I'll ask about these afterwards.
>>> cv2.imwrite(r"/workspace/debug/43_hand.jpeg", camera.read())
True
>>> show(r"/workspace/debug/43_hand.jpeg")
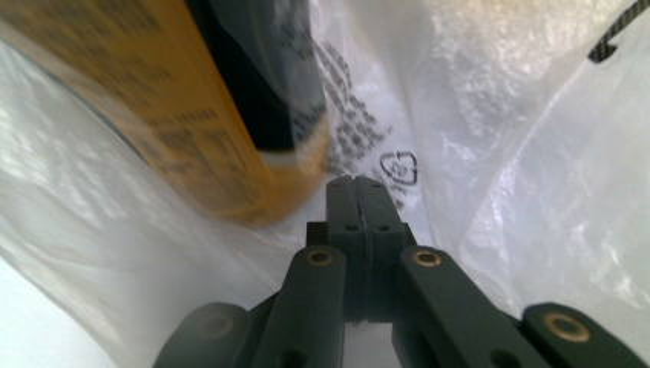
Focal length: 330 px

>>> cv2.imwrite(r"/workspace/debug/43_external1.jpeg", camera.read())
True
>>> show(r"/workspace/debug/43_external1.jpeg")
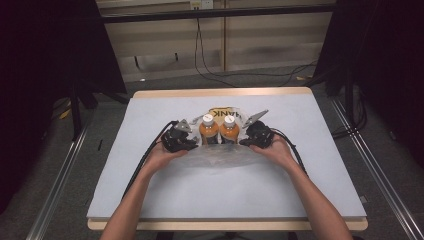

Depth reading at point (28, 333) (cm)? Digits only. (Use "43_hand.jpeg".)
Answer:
11.5
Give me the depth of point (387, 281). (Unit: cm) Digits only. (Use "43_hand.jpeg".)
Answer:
7.8
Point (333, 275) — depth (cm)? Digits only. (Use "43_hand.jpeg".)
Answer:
6.5
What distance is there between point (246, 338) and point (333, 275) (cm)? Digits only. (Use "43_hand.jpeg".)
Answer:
2.0
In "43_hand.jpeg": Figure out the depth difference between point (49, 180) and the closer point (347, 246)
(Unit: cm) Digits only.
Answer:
2.3
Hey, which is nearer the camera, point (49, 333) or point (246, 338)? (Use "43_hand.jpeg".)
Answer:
point (246, 338)
